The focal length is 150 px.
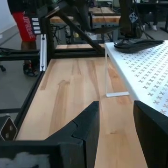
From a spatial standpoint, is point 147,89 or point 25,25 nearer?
point 147,89

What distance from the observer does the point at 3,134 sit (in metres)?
0.292

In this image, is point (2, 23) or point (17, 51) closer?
point (17, 51)

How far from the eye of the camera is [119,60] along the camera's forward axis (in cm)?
27.0

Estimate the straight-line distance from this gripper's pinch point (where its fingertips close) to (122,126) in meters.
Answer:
0.244

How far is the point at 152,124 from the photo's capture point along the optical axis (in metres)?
0.076

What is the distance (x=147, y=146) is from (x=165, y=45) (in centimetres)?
30.9

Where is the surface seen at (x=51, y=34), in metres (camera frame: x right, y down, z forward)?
(-0.126, -0.198, 0.629)

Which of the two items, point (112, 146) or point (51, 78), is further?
point (51, 78)

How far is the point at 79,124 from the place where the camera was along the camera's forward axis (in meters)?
0.072

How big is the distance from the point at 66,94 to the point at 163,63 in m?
0.283

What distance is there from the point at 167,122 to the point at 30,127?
1.093ft

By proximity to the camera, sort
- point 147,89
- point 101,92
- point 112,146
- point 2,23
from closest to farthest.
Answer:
point 147,89
point 112,146
point 101,92
point 2,23

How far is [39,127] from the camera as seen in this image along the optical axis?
1.153 feet

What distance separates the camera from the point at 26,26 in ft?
5.296

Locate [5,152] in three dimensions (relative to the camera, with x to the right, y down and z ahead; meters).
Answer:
(-0.018, 0.016, 0.038)

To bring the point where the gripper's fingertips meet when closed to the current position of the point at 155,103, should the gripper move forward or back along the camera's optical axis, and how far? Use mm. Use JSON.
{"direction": "forward", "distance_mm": 58}

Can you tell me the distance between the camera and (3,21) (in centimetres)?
366.7

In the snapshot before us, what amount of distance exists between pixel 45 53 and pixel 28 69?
5.935 ft

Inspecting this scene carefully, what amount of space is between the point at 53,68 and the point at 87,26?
26.9 cm

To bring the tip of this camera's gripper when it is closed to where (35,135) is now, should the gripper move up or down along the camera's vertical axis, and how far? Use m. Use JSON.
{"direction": "down", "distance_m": 0.088}

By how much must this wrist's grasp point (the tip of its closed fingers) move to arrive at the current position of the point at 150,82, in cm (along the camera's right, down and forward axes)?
(6.6, -1.9, 9.5)

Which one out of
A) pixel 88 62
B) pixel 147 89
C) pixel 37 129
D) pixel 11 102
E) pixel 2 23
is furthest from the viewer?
pixel 2 23

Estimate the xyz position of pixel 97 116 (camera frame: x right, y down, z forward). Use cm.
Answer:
(0.8, 1.8, 8.5)

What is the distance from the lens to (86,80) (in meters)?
0.513

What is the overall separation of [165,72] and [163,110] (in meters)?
0.090

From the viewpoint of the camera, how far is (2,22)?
3.638 m
